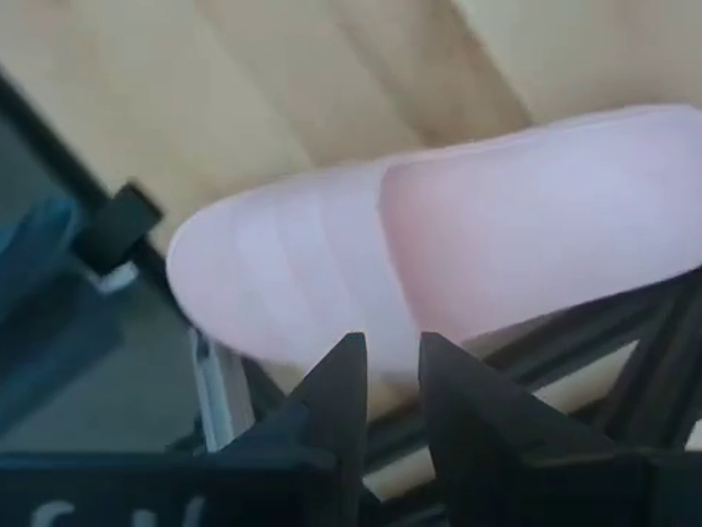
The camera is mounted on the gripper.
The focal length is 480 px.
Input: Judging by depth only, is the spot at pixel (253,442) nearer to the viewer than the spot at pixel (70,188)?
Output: Yep.
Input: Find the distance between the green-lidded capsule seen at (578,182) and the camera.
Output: Can't see any green-lidded capsule.
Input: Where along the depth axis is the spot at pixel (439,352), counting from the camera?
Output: 0.093 meters.
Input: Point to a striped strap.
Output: (268,271)
